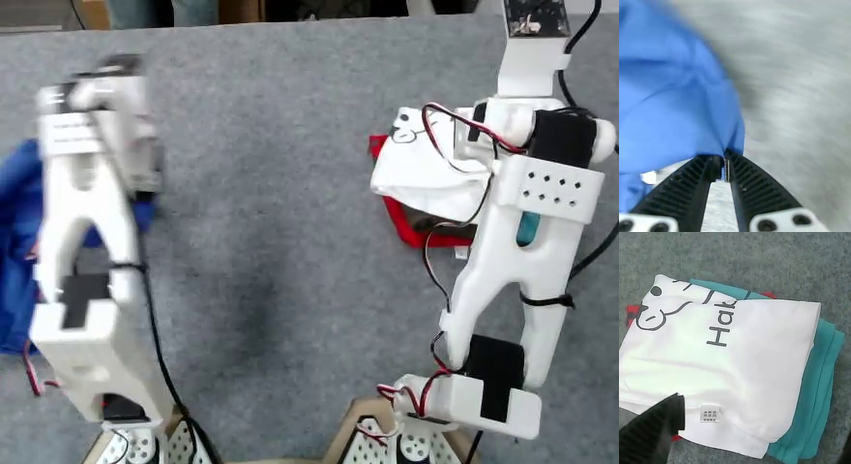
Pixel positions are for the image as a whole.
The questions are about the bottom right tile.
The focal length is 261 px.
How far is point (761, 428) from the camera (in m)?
0.20
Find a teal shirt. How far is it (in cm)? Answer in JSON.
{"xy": [818, 399], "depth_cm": 23.3}
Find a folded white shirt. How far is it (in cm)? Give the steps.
Pixel: (714, 364)
Opposite edges: (625, 337), (801, 384)
Span in the image = √((801 - 625)² + (384 - 337)²) = 182 px
Physical span ≈ 15.7 cm
Distance from the camera = focal length · physical span / span in the image = 261 · 15.7 / 182 = 22.5 cm
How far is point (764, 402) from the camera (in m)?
0.20
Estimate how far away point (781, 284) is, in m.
0.31
